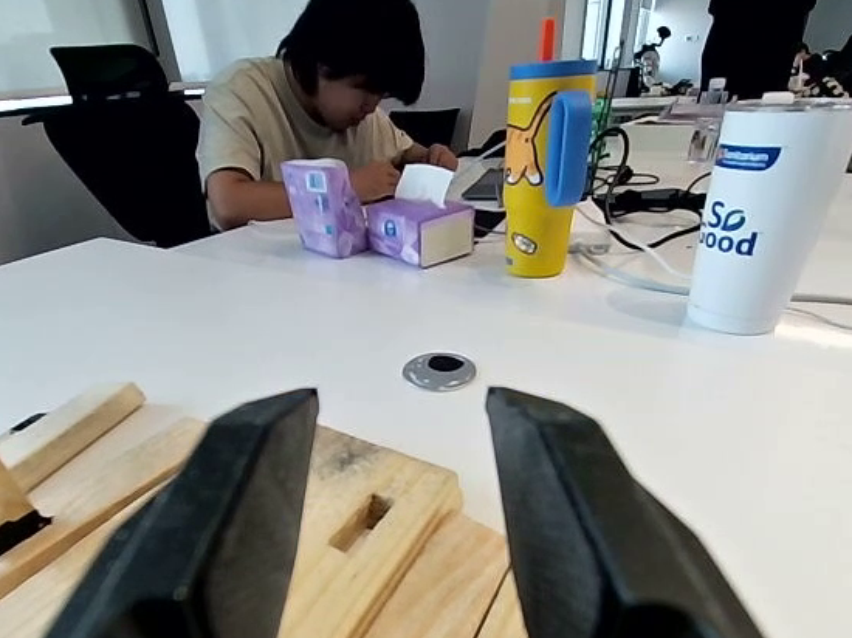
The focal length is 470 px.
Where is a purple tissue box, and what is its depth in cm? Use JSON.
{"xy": [420, 233], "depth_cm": 57.2}
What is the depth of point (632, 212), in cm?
74.2
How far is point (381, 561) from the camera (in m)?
0.193
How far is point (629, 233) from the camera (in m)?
0.652
